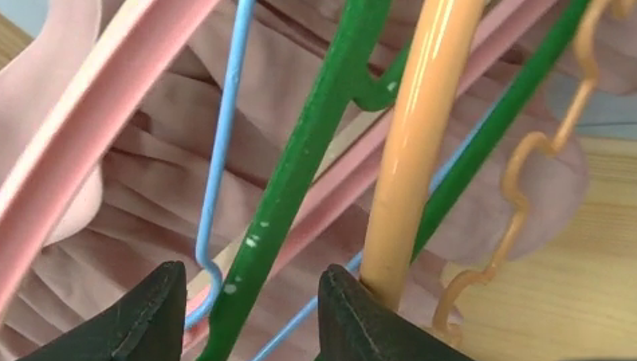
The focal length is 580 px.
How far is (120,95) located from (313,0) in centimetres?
10.8

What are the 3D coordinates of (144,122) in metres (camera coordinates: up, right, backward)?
(0.023, -0.069, -0.223)

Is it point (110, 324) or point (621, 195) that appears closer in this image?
point (110, 324)

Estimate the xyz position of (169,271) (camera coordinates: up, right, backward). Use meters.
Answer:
(-0.021, -0.035, -0.131)

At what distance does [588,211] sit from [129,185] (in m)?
0.445

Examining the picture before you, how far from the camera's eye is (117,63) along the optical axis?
0.130 meters

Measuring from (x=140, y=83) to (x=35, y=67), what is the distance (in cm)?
12.9

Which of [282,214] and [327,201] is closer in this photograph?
[282,214]

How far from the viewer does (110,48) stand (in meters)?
0.129

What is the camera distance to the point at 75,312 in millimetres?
242

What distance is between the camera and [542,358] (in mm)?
492

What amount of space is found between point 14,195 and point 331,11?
0.451ft

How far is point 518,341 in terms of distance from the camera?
50.7cm

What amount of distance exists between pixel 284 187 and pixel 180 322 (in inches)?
1.72

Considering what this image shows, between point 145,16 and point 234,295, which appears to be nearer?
point 145,16

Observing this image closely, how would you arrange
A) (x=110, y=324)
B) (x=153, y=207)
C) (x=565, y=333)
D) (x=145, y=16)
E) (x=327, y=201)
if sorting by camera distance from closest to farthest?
(x=110, y=324)
(x=145, y=16)
(x=327, y=201)
(x=153, y=207)
(x=565, y=333)

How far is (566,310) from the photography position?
0.506 metres

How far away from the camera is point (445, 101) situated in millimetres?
114

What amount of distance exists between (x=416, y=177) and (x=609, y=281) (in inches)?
17.85

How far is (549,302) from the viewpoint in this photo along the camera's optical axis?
51.4 centimetres

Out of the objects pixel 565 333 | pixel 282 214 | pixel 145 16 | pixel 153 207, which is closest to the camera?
pixel 145 16

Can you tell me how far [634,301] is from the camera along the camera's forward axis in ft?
1.608

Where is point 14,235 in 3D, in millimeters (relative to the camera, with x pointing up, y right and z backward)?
(-13, -75, -135)
